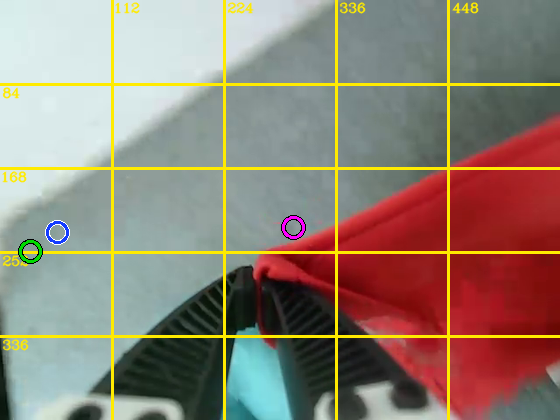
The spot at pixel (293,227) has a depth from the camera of 36.8 centimeters.
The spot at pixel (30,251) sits 51.0 centimeters from the camera.
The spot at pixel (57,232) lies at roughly 49.8 centimeters from the camera.
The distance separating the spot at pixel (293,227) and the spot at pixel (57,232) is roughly 31.8 centimeters.
